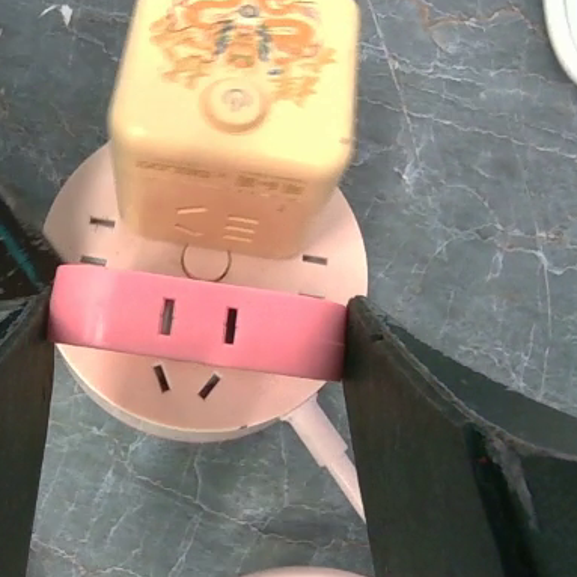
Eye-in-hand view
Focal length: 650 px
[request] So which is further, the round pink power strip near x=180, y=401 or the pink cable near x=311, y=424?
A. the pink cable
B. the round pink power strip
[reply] A
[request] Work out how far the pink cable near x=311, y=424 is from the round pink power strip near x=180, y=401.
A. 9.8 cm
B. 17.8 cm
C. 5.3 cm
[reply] C
